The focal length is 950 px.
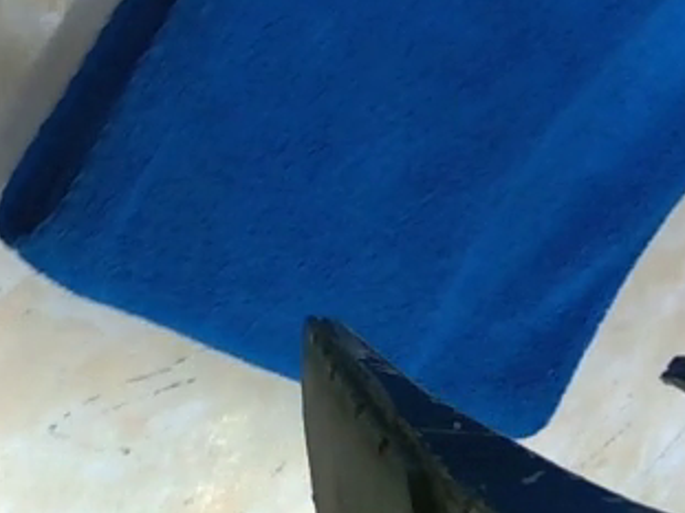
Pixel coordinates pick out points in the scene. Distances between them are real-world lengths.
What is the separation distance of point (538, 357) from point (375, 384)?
0.454 ft

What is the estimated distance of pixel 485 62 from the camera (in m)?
0.199

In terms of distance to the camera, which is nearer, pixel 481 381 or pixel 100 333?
pixel 100 333

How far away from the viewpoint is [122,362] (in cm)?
19.4

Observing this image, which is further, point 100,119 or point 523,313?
point 523,313

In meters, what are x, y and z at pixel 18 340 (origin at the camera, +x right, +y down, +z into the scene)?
(-0.062, 0.016, 0.175)

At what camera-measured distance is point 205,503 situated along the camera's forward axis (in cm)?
23.3

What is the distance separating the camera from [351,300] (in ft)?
0.684

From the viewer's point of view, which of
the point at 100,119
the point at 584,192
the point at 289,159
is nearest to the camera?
the point at 100,119

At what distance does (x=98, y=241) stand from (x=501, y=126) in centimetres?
9.1

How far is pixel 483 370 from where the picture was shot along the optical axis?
241mm

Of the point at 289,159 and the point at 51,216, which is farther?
the point at 289,159

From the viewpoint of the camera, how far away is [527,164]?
220mm

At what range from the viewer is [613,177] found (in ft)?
0.784

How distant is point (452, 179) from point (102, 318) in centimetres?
7.9

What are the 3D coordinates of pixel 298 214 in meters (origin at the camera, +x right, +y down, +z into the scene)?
(-0.009, -0.008, 0.190)

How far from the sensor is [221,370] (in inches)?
8.36

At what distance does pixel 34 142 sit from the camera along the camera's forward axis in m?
0.153

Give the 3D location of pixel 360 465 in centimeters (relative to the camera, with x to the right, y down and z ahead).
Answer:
(0.1, 2.4, 11.4)

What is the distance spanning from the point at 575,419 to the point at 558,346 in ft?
0.249

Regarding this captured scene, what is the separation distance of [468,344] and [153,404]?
7.6 cm

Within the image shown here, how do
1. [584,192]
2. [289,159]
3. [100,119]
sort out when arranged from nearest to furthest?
1. [100,119]
2. [289,159]
3. [584,192]
